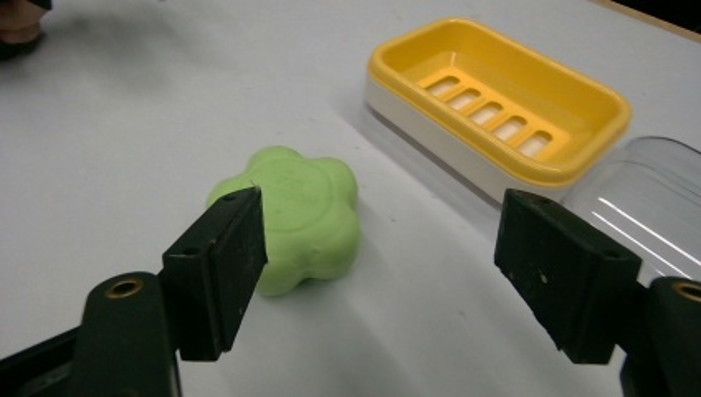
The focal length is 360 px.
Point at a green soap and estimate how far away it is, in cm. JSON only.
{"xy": [308, 186], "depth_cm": 14.5}
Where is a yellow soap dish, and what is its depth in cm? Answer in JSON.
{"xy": [519, 121], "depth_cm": 21.9}
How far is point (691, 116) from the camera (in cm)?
24.3
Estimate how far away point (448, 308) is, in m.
0.15
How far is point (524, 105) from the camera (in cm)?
22.3
